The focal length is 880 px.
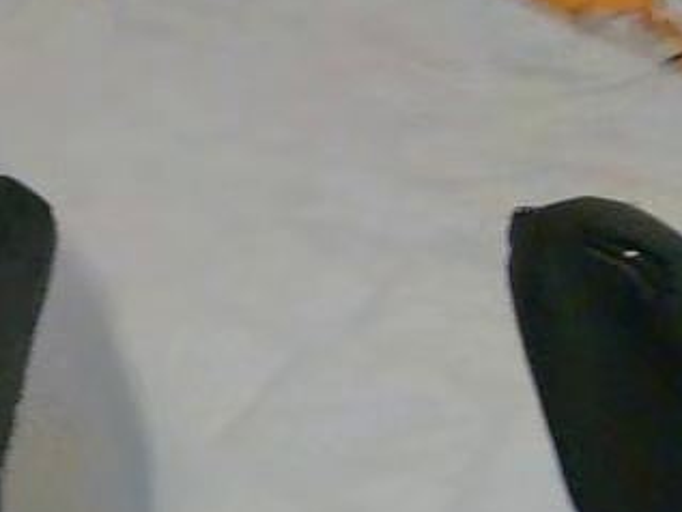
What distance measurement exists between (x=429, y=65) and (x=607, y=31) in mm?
218

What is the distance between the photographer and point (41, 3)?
33.60 inches

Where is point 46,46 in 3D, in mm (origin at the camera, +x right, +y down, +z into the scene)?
(-274, -195, 781)

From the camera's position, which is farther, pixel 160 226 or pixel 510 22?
pixel 510 22

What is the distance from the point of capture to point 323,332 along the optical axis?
0.499m

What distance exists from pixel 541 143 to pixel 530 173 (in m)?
0.056

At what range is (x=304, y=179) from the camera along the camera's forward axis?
63.6cm

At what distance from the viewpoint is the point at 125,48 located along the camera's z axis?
795mm

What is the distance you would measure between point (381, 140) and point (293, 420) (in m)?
0.313

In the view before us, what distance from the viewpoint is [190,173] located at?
24.66 inches

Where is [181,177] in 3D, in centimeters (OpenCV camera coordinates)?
(-11.3, -5.6, 61.9)

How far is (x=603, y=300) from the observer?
3.39 inches

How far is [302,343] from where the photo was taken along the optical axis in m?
0.490

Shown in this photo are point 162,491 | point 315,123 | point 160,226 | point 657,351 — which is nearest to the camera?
point 657,351

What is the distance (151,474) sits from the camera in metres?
0.401

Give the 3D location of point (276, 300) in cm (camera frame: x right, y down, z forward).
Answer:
(-3.8, 2.5, 51.7)

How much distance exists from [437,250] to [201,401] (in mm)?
205

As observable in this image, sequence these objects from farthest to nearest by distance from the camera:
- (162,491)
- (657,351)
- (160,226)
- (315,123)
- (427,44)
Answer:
(427,44)
(315,123)
(160,226)
(162,491)
(657,351)

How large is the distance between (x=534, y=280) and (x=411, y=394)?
14.77 inches

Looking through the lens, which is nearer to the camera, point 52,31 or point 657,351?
point 657,351

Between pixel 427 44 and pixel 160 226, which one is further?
pixel 427 44

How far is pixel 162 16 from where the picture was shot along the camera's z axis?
0.861 m

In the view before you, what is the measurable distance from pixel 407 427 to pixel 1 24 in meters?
0.593
